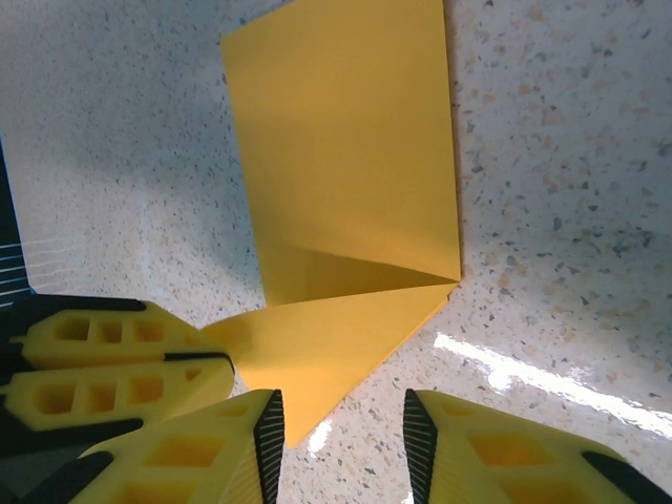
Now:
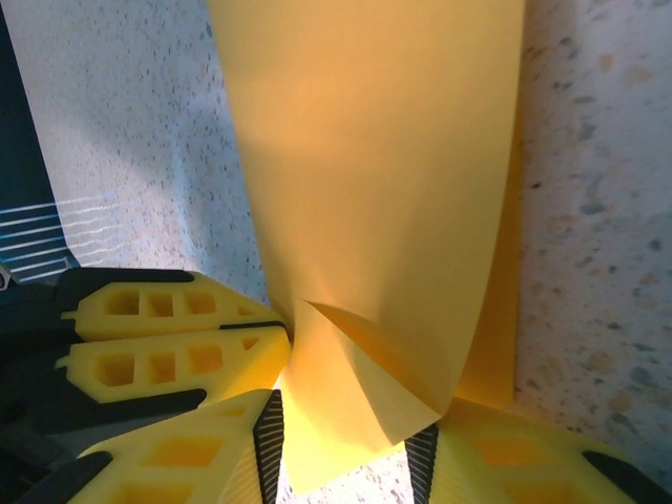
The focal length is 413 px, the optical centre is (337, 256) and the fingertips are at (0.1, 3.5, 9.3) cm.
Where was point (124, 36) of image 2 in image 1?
[138, 84]
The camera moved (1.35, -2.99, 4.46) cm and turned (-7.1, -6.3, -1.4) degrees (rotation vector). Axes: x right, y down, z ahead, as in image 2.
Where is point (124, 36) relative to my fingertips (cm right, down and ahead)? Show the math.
Same point in image 1: (138, 84)
Lens distortion: small
Corrected for the turn = (138, 84) rotated by (7.1, 6.3, 1.4) degrees = (186, 26)
Disparity in x = 186 − 124 = 62 px
Pixels from centre = 186 − 337 = -151 px
Depth = (focal length × move right − pixels from centre × move ahead) / disparity = (413 × 1.35 − (-151) × 4.46) / 62 = (557.55 − (-673.46)) / 62 = 1231.01 / 62 = 19.9 cm
Right of the camera ≈ -10.5 cm
Down from the camera ≈ -10.8 cm
Offset = (right, down, depth) − fingertips = (-10.5, -10.8, 19.9) − (0.1, 3.5, 9.3) = (-10.6, -14.3, 10.6) cm
Would closing now pinch that exact spot? no
